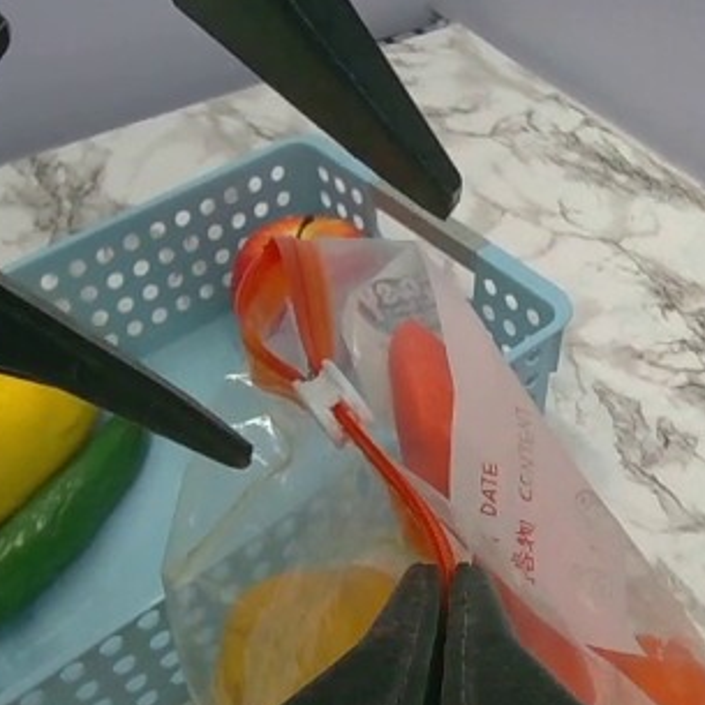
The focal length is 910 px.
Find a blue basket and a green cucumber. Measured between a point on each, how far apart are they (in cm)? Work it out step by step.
Blue basket: at (84, 664), depth ≈ 30.3 cm
Green cucumber: at (8, 572), depth ≈ 38.5 cm
Offset in the image plane ≈ 7.3 cm
Depth offset = 38.5 − 30.3 = 8.2 cm
Total distance = √(offset in the image plane² + depth offset²) = √(7.3² + 8.2²) = 11.0 cm
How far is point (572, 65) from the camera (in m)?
0.69
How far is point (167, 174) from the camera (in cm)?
62.3
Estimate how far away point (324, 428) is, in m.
0.18
